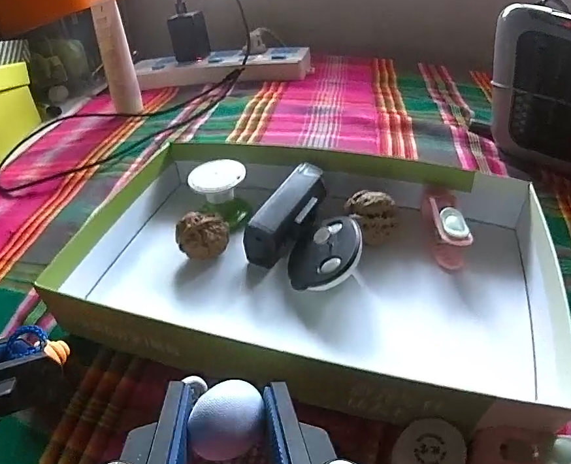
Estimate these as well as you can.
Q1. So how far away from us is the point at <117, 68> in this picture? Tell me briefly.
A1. The estimated depth of the point at <117, 68> from the camera is 39.2 centimetres.

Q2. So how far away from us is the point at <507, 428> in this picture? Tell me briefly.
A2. The estimated depth of the point at <507, 428> from the camera is 11.8 centimetres.

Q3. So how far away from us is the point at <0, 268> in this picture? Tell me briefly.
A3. The estimated depth of the point at <0, 268> from the camera is 23.6 centimetres.

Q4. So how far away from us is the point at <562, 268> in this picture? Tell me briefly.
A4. The estimated depth of the point at <562, 268> from the camera is 20.6 centimetres.

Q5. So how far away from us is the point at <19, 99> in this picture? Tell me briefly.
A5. The estimated depth of the point at <19, 99> from the camera is 43.3 centimetres.

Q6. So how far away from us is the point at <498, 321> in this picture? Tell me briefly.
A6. The estimated depth of the point at <498, 321> from the camera is 17.8 centimetres.

